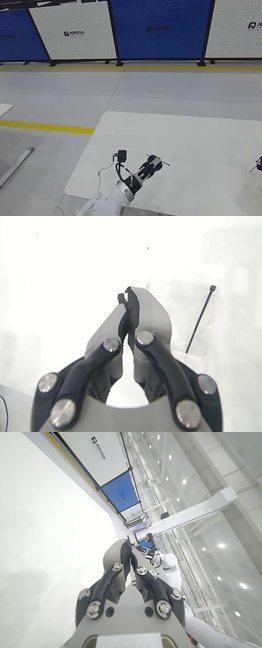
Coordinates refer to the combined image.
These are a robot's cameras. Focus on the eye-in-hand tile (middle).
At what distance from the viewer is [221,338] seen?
19.6 centimetres

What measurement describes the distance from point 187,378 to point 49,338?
33.1 centimetres

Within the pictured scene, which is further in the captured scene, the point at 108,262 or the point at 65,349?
the point at 65,349

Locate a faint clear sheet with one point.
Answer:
(185, 319)

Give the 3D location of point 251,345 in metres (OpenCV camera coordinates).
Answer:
(0.133, 0.022, 0.184)

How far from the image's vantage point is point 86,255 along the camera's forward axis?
0.844ft

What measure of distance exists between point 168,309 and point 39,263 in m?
0.273

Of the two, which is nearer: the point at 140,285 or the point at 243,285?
the point at 243,285

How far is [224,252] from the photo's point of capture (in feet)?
0.563

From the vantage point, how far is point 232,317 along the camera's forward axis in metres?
0.185

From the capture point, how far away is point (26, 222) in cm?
30.5

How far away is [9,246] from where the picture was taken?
13.58 inches

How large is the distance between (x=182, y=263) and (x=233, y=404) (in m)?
0.180

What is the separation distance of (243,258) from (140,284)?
12.3 centimetres

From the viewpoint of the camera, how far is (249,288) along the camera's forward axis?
0.171 meters

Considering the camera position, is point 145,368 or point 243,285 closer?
point 145,368

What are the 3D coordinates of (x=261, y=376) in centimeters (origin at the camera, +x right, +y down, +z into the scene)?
(14.4, 5.5, 18.7)

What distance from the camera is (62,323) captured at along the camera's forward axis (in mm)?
316
